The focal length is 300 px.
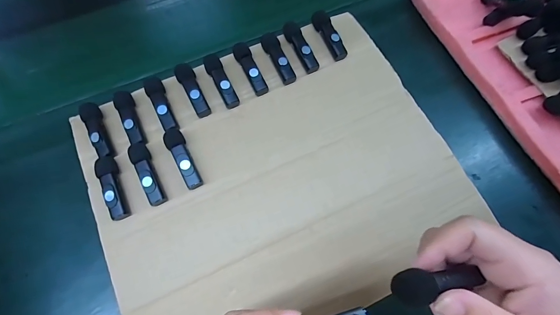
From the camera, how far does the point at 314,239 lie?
28.3 cm

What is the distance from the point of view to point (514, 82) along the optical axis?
36.6 cm

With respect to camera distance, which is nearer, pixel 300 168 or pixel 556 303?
pixel 556 303

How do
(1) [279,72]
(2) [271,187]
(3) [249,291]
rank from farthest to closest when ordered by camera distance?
(1) [279,72] → (2) [271,187] → (3) [249,291]

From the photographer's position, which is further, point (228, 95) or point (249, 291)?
point (228, 95)

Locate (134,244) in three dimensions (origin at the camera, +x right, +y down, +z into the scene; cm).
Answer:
(-13.7, 8.1, 27.8)

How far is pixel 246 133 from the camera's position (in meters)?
0.317

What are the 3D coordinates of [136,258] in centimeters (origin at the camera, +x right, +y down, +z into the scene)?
(-13.3, 9.4, 27.4)

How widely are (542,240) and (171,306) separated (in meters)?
0.396

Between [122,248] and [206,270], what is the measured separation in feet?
0.268

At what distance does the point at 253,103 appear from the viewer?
1.071 feet

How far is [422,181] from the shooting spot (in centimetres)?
29.9

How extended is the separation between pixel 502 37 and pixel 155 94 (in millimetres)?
435

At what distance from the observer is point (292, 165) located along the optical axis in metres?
0.301

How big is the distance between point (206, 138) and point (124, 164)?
0.087 meters

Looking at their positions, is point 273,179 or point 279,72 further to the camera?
point 279,72

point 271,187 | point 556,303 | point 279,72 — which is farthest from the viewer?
point 279,72

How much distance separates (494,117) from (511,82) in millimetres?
45

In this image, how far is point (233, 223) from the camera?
0.281 m

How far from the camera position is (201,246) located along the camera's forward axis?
0.908 ft

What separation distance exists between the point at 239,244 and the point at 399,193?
6.45 inches

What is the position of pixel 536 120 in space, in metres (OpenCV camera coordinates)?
(0.294, -0.043, 0.345)

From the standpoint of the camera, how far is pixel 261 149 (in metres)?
0.309
